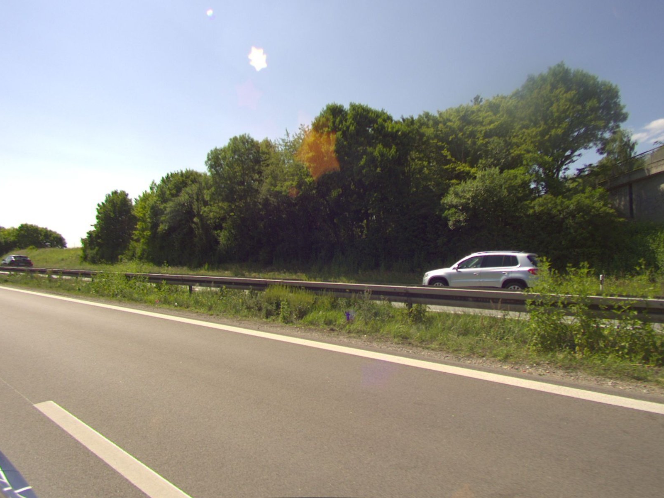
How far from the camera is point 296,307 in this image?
9948 millimetres

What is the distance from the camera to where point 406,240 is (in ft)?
107

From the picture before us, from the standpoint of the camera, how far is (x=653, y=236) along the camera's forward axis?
24797 millimetres

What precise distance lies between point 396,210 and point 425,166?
7.66 metres

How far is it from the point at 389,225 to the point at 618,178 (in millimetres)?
17193

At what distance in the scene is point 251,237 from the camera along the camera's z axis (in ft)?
149

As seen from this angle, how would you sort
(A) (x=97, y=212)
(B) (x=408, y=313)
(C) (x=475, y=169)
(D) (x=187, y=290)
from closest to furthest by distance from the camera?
(B) (x=408, y=313), (D) (x=187, y=290), (C) (x=475, y=169), (A) (x=97, y=212)

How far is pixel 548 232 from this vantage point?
26709 millimetres

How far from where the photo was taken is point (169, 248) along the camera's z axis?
5575 cm

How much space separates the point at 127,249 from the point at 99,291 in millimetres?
55042

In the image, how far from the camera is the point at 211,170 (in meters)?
45.7

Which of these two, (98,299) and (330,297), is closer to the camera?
(330,297)

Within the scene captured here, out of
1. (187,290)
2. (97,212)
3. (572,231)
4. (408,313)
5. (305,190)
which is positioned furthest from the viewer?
(97,212)

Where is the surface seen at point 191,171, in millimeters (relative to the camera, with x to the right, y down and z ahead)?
(-19621, -10493, 57096)

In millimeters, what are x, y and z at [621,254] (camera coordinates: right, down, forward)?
(16888, 325, 24798)

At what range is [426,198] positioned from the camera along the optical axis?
3340 centimetres

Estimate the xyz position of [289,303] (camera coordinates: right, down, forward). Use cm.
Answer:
(-90, 112, 874)

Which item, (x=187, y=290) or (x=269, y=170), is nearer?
(x=187, y=290)

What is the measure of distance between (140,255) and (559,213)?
180 feet

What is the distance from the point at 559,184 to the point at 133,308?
2804 cm

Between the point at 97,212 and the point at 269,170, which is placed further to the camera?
the point at 97,212

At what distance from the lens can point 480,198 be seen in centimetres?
2886

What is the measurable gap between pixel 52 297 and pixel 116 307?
490 cm
